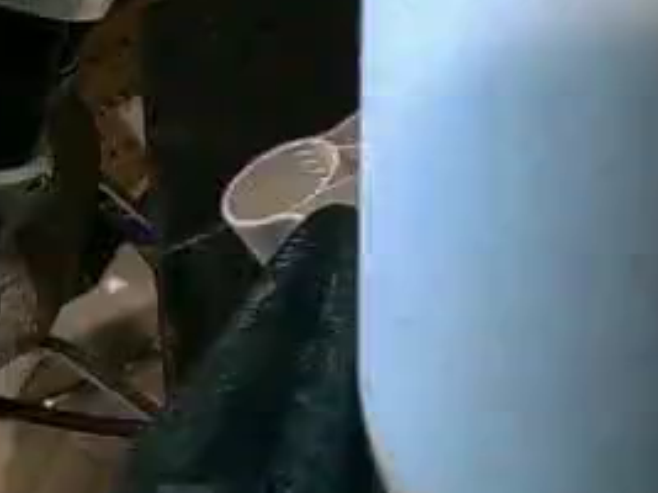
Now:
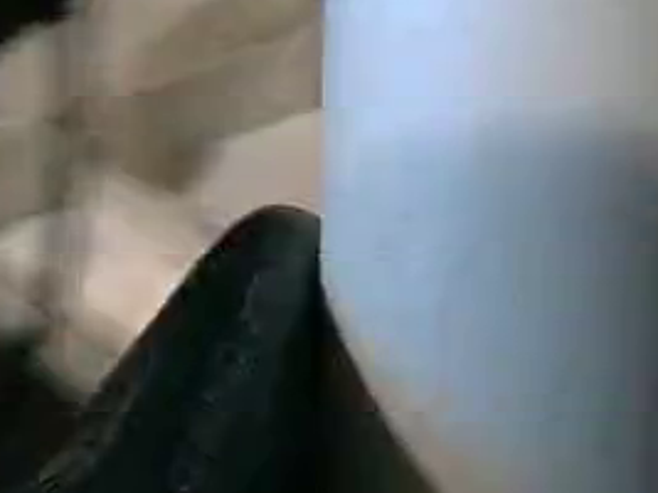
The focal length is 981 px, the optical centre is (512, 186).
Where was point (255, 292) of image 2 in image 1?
on the gripper
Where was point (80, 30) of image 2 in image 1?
hidden
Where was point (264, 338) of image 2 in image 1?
on the gripper
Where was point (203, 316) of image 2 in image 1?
on the gripper
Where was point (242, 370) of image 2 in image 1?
on the gripper
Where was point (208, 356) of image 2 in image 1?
on the gripper
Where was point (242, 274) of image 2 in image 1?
on the gripper
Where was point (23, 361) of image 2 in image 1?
hidden
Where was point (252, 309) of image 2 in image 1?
on the gripper
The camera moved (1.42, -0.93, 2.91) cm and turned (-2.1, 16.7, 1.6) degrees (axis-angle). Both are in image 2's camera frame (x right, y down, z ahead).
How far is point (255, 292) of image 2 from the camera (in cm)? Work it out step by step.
In image 1: it moves with the camera, so can't triangulate
Depth by eye ≈ 8.3 cm
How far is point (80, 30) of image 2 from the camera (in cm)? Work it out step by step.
In image 1: hidden, so can't triangulate
Depth by eye ≈ 38.8 cm
